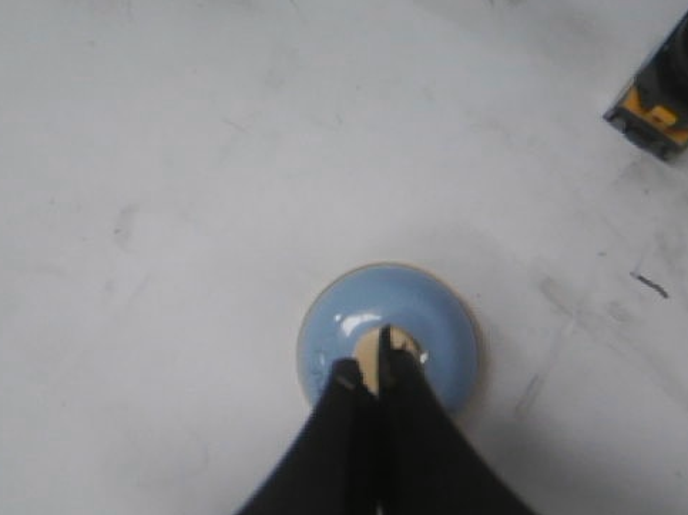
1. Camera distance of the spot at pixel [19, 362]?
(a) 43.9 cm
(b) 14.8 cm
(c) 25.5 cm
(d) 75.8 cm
(c)
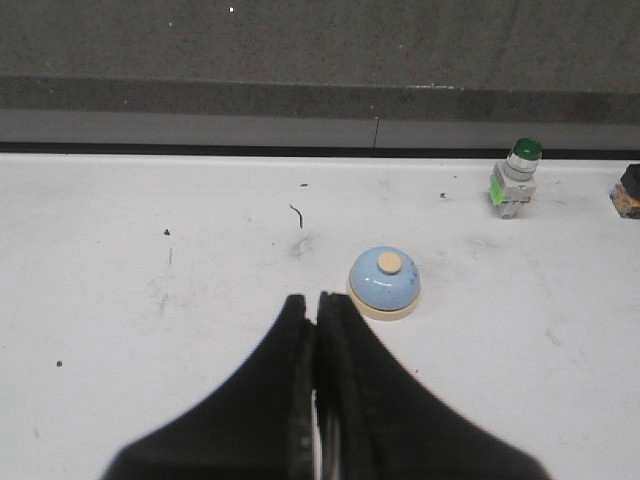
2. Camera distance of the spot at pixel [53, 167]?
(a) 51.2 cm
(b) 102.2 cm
(a)
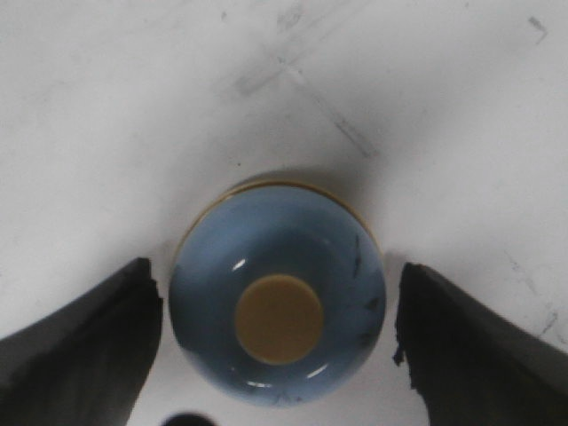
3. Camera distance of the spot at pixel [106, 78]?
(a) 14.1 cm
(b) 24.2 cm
(a)
